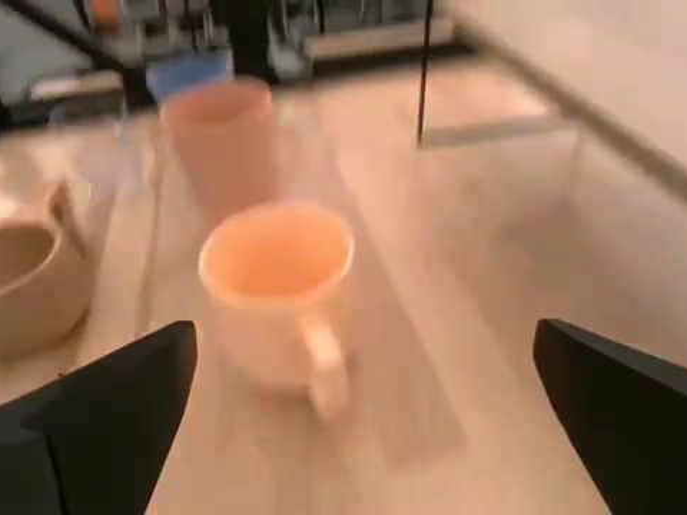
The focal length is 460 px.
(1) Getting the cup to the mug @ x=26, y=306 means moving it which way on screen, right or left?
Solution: Left
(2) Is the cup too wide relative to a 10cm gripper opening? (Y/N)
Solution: N
